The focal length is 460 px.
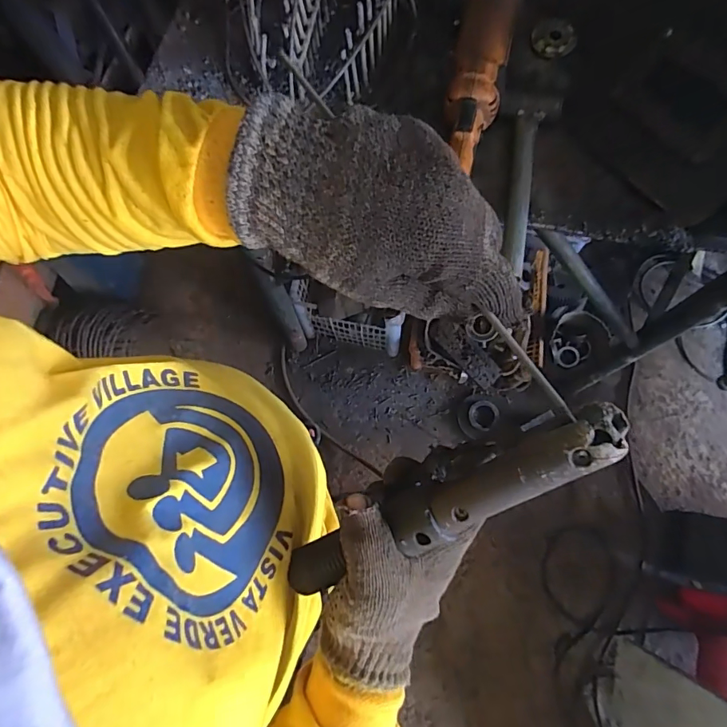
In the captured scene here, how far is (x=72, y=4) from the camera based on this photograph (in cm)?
106.3

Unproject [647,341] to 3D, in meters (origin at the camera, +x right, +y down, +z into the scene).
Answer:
(0.538, -0.042, 0.855)

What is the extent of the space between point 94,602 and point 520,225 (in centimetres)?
47.2

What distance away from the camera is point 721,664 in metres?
0.98

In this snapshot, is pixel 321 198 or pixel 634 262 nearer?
pixel 321 198

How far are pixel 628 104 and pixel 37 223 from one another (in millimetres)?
578

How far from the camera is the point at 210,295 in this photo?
4.825ft

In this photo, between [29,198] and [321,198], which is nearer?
[321,198]

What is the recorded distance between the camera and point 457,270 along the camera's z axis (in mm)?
215

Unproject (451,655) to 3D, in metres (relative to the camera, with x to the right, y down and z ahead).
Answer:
(0.224, 0.742, 1.174)

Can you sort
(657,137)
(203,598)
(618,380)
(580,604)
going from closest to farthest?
(203,598), (657,137), (580,604), (618,380)

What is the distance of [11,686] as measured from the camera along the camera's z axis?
11.8 cm

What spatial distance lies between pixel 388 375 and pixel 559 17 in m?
0.93

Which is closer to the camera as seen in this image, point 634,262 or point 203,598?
point 203,598

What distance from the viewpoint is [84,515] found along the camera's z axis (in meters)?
0.21

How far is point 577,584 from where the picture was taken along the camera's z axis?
117.8 cm

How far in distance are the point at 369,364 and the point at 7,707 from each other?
1.25 m

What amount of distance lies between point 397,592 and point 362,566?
0.03m

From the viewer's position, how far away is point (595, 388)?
130.7 cm

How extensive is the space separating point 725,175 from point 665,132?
0.08 m

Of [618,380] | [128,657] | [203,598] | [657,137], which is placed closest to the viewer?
[128,657]

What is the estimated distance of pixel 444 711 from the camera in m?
1.15

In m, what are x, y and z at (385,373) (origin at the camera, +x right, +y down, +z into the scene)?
(0.065, 0.027, 1.358)
